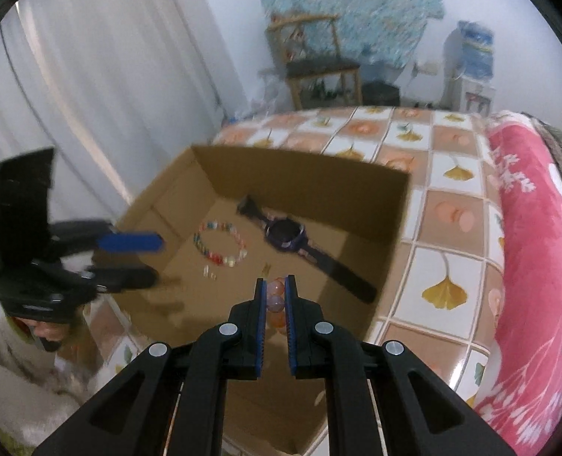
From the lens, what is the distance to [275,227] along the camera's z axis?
29.6 cm

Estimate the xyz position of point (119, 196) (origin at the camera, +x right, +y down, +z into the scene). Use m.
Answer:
(-0.940, -0.189, 1.095)

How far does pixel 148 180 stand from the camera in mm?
1233

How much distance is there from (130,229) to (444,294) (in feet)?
1.249

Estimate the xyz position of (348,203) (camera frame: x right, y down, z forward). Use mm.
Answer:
(74, -26, 243)

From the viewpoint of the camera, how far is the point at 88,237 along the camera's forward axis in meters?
0.148

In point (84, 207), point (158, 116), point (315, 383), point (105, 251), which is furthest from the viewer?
point (158, 116)

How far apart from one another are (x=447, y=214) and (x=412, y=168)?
106 mm

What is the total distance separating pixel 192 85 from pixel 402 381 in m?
1.712

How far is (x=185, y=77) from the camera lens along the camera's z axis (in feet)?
3.908

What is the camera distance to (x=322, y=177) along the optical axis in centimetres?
23.4

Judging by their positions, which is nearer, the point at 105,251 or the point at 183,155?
the point at 105,251

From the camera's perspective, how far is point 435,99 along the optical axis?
1195mm

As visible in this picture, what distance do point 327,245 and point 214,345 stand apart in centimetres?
22.3

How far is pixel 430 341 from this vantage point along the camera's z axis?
167 mm

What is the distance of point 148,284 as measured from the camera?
133 mm

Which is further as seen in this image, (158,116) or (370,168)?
(158,116)

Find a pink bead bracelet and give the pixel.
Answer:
(276, 303)
